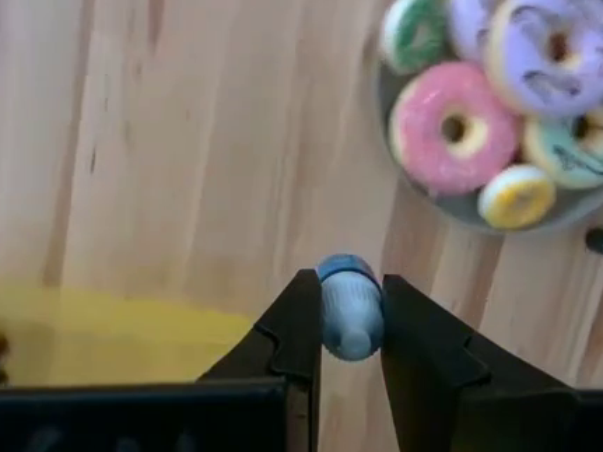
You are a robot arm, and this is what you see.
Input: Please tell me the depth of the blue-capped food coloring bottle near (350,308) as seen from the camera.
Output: The camera is 9.4 cm from the blue-capped food coloring bottle near (350,308).
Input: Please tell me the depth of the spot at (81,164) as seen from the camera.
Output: The camera is 31.6 cm from the spot at (81,164).
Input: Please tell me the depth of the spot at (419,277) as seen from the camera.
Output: The camera is 33.2 cm from the spot at (419,277).
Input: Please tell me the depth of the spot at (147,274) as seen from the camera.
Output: The camera is 33.0 cm from the spot at (147,274).
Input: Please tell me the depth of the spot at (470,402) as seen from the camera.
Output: The camera is 5.8 cm from the spot at (470,402).
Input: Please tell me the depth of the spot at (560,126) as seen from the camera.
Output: The camera is 28.1 cm from the spot at (560,126).
